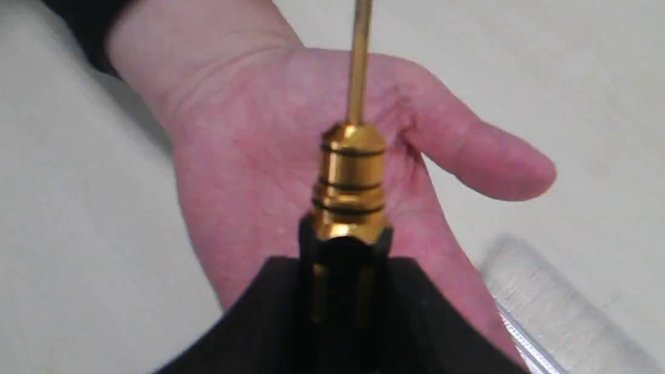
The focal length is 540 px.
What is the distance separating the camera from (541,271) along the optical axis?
12.42 inches

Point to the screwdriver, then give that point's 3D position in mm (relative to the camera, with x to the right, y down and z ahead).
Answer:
(349, 174), at (3, -2, 100)

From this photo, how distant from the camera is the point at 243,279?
17.1 cm

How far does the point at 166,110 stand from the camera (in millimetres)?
193

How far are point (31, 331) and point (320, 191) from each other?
31.4cm

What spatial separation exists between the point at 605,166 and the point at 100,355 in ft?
1.073

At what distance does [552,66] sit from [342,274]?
0.317 metres

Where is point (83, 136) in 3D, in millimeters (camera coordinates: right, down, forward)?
(-179, -37, 391)

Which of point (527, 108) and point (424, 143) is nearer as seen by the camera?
point (424, 143)

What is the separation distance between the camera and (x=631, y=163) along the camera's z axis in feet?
1.095

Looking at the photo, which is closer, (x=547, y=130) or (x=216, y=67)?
(x=216, y=67)

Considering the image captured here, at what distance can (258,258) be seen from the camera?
0.559 ft

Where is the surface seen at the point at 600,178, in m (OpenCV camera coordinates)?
(0.163, -0.005, 0.332)

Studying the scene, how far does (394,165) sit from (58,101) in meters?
0.326

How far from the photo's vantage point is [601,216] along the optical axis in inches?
12.72

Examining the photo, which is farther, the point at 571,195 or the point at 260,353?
the point at 571,195

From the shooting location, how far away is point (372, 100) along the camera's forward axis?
0.548 ft

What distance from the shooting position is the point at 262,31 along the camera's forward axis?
0.194 metres
